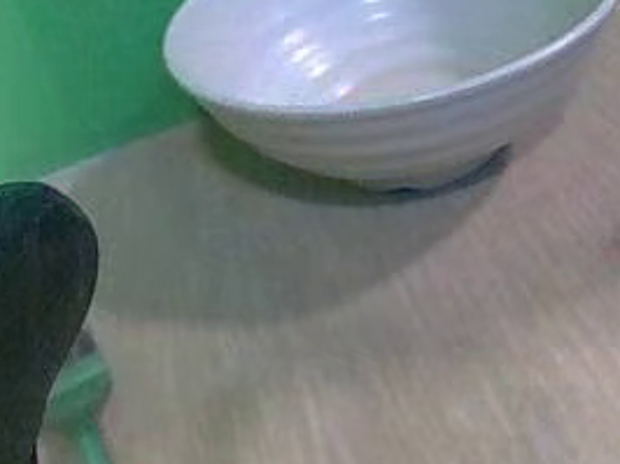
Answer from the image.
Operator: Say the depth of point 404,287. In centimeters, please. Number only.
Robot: 28.9
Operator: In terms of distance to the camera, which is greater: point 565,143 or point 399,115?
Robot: point 565,143
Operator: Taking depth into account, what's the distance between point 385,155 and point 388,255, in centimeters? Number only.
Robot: 3.5
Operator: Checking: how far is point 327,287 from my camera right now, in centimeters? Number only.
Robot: 29.7
